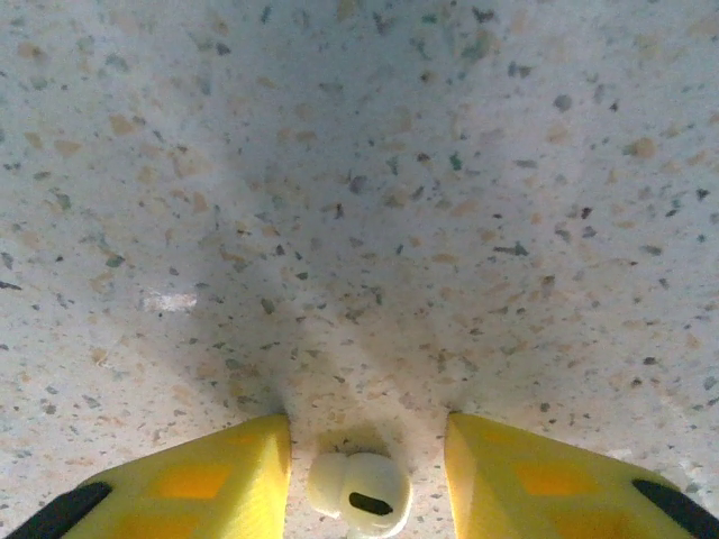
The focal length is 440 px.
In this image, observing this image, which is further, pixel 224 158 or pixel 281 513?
pixel 281 513

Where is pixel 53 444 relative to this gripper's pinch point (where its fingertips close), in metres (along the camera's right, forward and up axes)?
(-0.070, 0.004, -0.003)

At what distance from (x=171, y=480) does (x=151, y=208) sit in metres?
0.043

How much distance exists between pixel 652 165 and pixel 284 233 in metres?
0.055

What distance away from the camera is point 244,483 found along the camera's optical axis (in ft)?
0.210

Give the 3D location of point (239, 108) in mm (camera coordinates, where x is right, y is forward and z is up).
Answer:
(-17, 60, 23)

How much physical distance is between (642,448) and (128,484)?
0.099 metres

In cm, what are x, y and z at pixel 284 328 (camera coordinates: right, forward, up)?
(-1.4, 7.9, -1.0)

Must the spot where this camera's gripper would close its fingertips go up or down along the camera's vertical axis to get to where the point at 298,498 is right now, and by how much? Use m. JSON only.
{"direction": "down", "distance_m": 0.019}

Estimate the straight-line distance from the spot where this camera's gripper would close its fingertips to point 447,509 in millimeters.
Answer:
33

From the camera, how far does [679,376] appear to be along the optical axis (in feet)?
0.273

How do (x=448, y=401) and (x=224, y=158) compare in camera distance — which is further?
(x=448, y=401)

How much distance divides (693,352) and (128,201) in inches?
3.99

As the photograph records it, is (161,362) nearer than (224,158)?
No

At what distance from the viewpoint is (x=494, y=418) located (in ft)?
0.295

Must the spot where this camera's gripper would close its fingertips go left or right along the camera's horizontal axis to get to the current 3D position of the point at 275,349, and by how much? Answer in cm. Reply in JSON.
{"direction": "left", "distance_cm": 1.7}

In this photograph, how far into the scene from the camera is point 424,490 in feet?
0.335

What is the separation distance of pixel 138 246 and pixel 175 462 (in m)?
0.036

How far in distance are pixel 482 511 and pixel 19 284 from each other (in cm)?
8.6

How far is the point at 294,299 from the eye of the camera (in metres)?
0.076

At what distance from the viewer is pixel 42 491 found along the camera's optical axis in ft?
0.345

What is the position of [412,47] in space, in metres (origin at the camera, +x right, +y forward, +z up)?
(0.007, 0.056, 0.029)

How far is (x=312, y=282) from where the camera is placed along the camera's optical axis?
0.074m

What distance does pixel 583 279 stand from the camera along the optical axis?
7.3 centimetres

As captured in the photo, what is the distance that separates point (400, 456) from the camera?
96mm
